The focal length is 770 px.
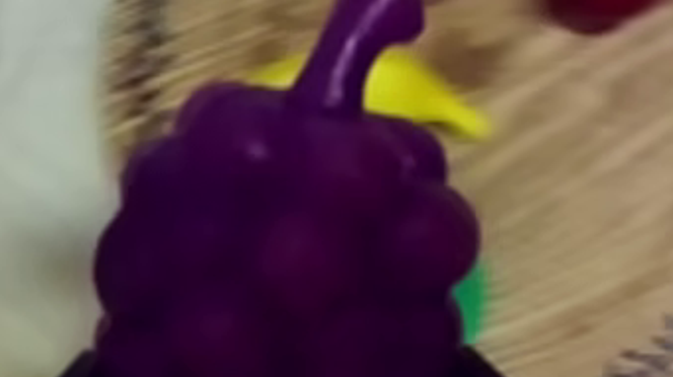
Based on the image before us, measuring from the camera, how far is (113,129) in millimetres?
331

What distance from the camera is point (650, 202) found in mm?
319

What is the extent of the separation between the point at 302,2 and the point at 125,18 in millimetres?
80

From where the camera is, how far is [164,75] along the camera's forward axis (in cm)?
33.0

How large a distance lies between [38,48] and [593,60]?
0.257 meters

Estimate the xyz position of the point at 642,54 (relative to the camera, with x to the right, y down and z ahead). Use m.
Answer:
(0.137, -0.060, 0.318)

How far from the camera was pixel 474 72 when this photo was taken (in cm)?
32.7

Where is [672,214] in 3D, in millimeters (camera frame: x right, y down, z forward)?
(150, 10, 318)

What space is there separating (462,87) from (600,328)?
0.122 meters

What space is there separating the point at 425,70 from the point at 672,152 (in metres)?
0.118

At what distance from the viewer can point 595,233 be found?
1.060ft

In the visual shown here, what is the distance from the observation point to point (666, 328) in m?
0.316

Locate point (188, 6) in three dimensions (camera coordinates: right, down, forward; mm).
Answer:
(-65, -81, 329)

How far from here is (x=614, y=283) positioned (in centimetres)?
32.2

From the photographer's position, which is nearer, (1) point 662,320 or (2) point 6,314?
(1) point 662,320

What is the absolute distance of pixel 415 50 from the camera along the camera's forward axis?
32.7 centimetres

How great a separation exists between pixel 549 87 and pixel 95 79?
206 mm

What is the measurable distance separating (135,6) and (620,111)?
22.1cm

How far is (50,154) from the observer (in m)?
0.345
